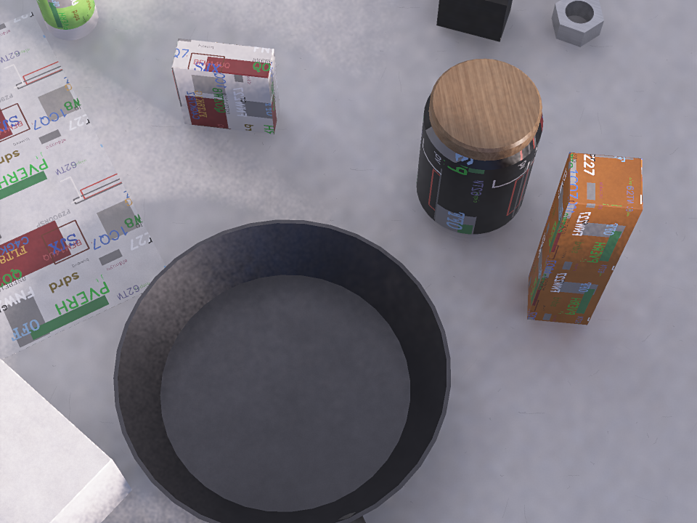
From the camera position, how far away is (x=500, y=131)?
0.80 metres

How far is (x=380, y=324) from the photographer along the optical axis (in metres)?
0.87

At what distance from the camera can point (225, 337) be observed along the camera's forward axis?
863 millimetres

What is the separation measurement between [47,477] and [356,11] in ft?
1.61

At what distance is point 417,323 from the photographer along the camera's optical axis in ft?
2.77

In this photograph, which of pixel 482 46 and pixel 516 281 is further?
pixel 482 46

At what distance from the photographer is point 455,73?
823 mm

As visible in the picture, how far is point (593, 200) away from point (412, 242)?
0.22m

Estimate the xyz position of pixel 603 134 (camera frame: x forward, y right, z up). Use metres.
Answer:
(0.947, 0.213, 0.106)

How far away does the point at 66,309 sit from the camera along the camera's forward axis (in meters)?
0.88

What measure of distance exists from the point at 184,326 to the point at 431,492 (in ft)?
0.74

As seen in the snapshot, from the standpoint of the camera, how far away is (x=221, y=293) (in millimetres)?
879

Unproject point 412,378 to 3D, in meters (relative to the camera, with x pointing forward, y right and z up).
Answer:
(0.846, 0.047, -0.087)

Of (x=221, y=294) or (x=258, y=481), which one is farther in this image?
(x=221, y=294)

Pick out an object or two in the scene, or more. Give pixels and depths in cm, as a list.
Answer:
- pan (282,375): 84.9 cm

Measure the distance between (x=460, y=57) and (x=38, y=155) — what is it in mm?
367

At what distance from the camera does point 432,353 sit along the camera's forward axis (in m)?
0.83
